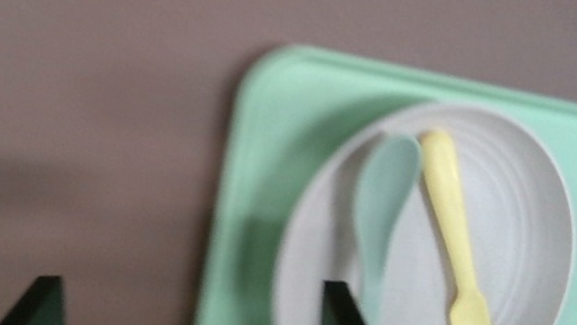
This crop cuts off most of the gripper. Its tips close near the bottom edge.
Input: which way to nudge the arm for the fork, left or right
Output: Right!
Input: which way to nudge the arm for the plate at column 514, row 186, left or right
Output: Right!
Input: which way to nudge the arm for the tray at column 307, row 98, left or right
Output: Right!
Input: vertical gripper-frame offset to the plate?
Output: Offset is 0.5 cm up.
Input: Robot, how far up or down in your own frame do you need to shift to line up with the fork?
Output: Move 7.2 cm down.
